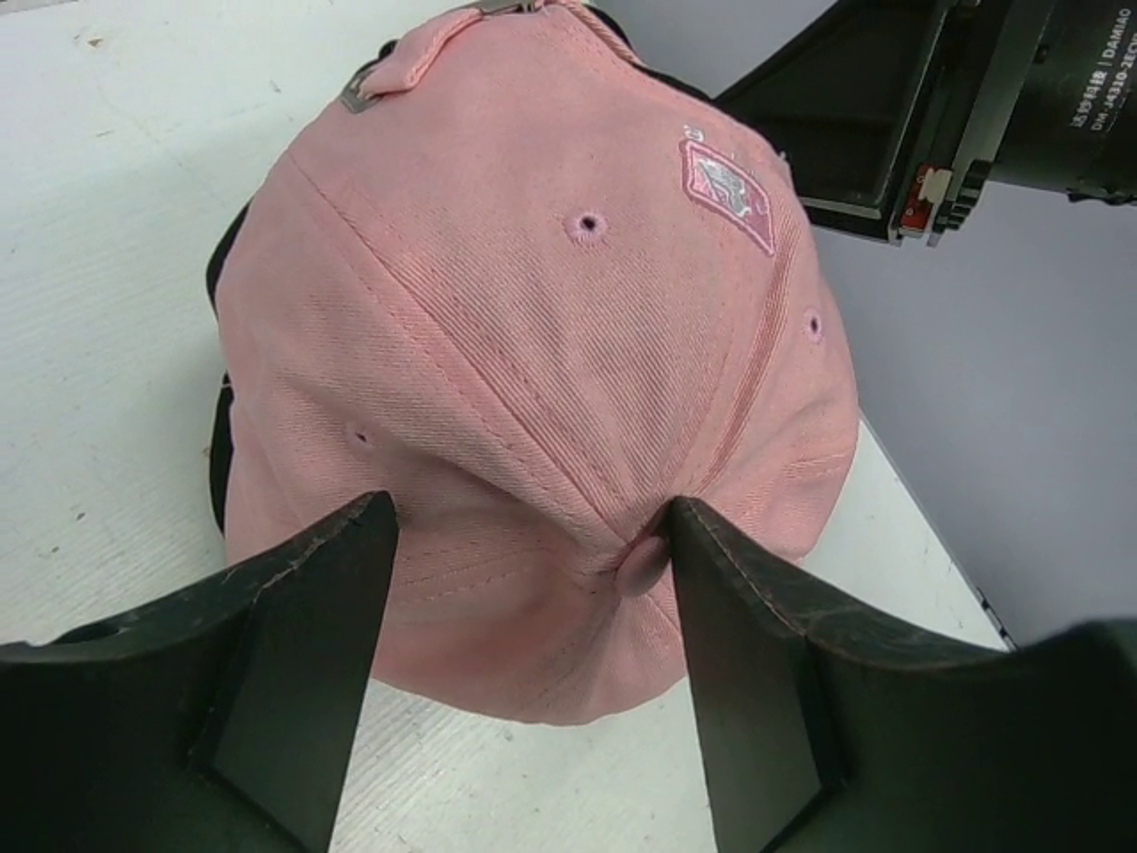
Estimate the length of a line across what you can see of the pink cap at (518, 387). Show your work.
Real span ≈ 12.3 cm
Edges: (401, 536), (731, 119)
Span in the image = √((731 − 401)² + (536 − 119)²) = 532 px
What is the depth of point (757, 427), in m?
0.157
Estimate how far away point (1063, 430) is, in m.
0.486
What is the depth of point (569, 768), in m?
0.359
